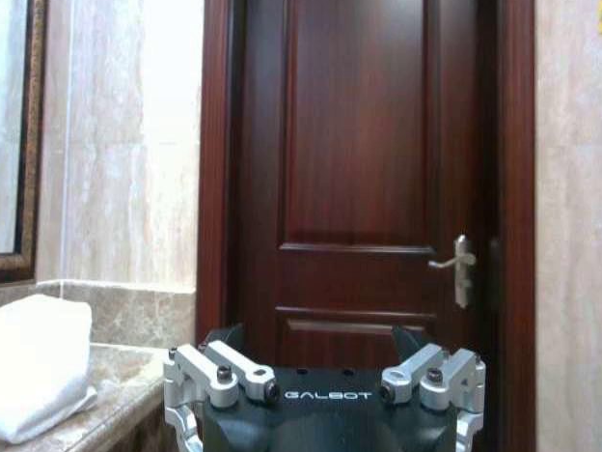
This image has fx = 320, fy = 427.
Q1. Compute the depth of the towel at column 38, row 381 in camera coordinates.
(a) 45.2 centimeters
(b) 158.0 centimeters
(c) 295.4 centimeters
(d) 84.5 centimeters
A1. (a) 45.2 centimeters

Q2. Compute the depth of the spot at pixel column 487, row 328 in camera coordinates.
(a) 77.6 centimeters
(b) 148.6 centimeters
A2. (a) 77.6 centimeters

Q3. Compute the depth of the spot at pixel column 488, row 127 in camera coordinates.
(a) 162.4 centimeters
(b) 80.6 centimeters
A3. (b) 80.6 centimeters

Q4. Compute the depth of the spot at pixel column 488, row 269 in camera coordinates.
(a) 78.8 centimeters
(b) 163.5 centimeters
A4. (a) 78.8 centimeters

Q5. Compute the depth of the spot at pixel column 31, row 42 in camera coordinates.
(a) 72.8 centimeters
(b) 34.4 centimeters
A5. (a) 72.8 centimeters

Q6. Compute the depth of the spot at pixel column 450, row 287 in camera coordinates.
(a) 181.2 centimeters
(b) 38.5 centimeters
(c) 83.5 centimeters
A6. (c) 83.5 centimeters

